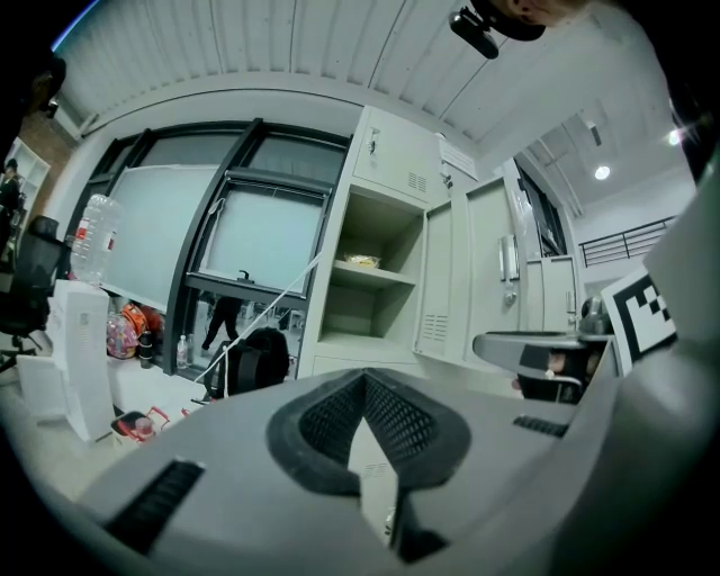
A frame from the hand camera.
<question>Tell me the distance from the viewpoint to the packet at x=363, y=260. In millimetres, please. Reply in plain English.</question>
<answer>Seen from the camera, the packet at x=363, y=260 lies at a depth of 485 millimeters.</answer>
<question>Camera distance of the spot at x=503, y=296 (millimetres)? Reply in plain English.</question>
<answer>The camera sees the spot at x=503, y=296 at a depth of 247 millimeters.</answer>
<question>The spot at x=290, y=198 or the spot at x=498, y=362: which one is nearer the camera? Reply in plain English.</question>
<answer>Comparing how far the spot at x=290, y=198 and the spot at x=498, y=362 are from the camera, the nearer is the spot at x=498, y=362.</answer>
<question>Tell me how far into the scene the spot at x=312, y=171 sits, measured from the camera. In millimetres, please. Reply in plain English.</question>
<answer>The spot at x=312, y=171 is at a depth of 1263 millimeters.</answer>
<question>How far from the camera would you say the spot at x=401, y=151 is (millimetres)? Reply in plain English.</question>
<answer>The image puts the spot at x=401, y=151 at a depth of 492 millimeters.</answer>
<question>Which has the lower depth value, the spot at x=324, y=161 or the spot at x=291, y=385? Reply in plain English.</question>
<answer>From the camera's viewpoint, the closer of the spot at x=324, y=161 and the spot at x=291, y=385 is the spot at x=291, y=385.</answer>
